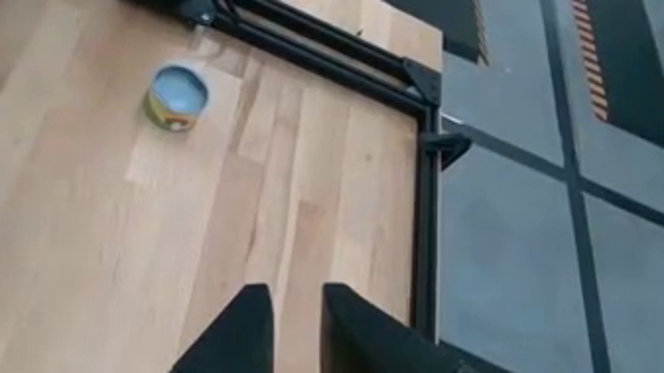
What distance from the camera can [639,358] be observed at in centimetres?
221.5

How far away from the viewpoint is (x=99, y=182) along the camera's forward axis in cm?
59.8

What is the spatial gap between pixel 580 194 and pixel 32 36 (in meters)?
2.207

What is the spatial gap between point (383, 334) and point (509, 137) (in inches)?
96.26

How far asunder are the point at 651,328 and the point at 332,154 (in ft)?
6.378

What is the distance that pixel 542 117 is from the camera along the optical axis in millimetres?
2600

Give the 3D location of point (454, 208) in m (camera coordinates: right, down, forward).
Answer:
(0.377, 0.070, 2.117)

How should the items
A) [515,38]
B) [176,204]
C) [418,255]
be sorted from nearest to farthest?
[176,204]
[418,255]
[515,38]

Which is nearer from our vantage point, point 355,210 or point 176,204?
point 176,204

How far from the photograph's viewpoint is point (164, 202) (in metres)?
0.624

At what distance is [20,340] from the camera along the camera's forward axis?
0.493m

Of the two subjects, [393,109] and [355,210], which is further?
[393,109]

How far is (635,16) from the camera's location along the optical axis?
11.175ft

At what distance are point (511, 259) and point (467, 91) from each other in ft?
2.183

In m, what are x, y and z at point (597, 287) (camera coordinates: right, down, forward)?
(0.873, 0.338, 2.279)

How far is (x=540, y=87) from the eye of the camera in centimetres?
269.2

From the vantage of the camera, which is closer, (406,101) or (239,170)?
(239,170)

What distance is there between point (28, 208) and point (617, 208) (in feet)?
7.875

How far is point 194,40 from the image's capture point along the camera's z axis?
747 mm

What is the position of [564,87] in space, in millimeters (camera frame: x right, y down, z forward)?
(929, -400, 2786)

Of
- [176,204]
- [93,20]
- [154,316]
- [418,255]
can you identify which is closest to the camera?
[154,316]

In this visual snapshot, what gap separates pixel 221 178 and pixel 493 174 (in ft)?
5.737

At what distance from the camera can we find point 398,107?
0.861 meters
